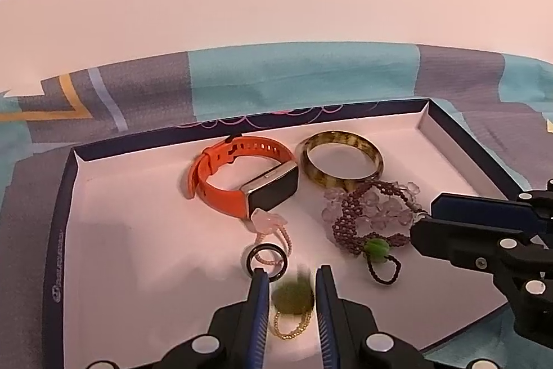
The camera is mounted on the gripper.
[request] The orange watch — how wide is it in reality?
[reply] 2.7 in
[request] I'd like the distance from the camera to the orange watch.
[reply] 8.0 in
